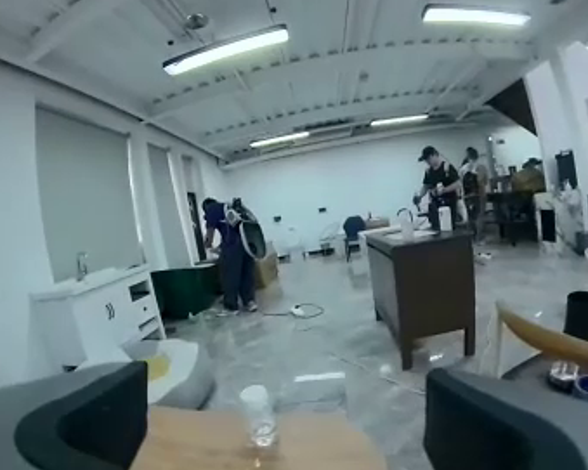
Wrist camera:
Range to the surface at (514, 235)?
~3.80 m
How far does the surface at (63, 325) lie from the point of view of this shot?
~1.44 m
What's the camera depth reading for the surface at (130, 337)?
~1.93 m
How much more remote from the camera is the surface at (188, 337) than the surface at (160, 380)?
~1.13 m
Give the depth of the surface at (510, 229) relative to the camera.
~3.85 m
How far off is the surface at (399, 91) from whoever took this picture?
~4.07 m
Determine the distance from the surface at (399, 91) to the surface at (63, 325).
~5.40 m
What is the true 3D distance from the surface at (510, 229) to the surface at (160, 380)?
~5.34 m
